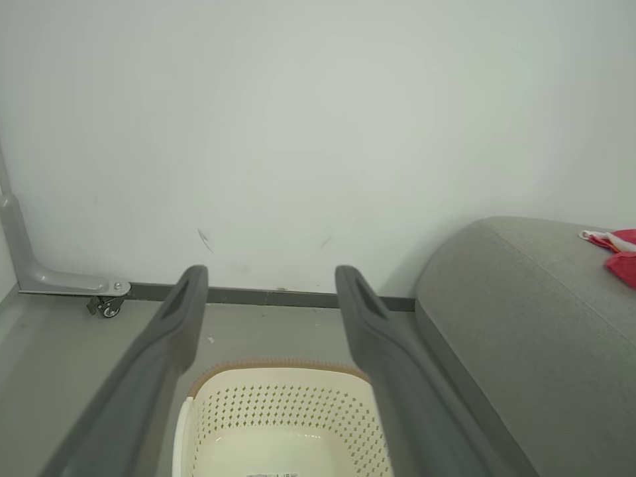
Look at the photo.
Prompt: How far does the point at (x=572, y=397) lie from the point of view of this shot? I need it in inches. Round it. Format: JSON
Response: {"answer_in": 18}

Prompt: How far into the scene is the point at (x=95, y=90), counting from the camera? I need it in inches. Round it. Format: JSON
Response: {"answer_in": 17}

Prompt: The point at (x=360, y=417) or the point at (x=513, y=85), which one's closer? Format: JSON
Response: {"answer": "point at (x=360, y=417)"}

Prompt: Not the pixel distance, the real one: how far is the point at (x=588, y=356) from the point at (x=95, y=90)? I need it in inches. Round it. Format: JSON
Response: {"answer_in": 30}

